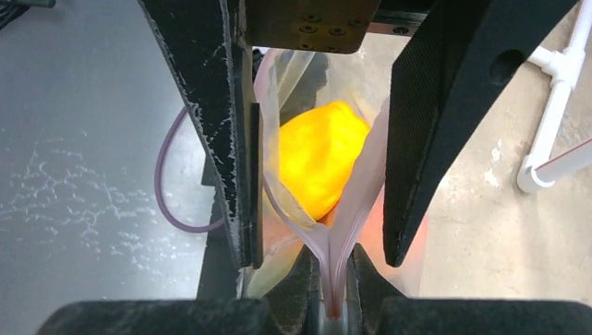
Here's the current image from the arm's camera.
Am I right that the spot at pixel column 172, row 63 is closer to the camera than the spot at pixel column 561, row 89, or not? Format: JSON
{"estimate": true}
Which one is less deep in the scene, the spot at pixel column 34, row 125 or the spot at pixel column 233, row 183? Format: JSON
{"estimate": "spot at pixel column 233, row 183"}
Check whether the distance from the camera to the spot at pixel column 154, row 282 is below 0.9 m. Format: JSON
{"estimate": true}
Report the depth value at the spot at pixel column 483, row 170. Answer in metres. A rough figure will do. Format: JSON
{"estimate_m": 0.52}
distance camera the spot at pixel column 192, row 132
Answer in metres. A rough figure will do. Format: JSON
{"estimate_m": 0.53}
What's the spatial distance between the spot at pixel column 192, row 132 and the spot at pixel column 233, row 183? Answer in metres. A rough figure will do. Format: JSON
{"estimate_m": 0.44}
